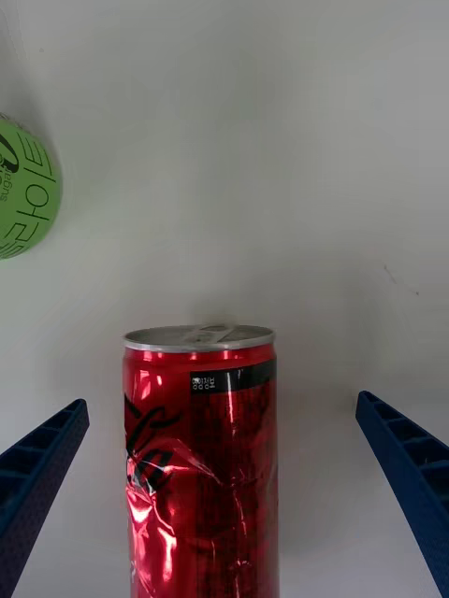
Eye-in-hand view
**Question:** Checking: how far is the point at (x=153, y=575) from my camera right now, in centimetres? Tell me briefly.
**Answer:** The camera is separated from the point at (x=153, y=575) by 10.9 cm.

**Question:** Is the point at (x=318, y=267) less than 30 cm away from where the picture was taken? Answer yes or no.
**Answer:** Yes

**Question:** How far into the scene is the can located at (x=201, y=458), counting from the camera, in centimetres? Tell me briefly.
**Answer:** The distance between the lens and the can located at (x=201, y=458) is 10.4 cm.

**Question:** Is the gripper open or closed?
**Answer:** The gripper is open, with its two fingers spread apart.

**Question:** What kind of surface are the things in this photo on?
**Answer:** They are on a plain, pale white or light gray surface.

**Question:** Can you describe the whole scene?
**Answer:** A shiny red can with a silver top and black markings is between two dark blue gripper fingers, seen against a pale surface. Part of a green object with dark lettering shows at the left edge. The rest of the surface is mostly bare.

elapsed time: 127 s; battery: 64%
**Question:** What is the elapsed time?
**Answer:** 127 s

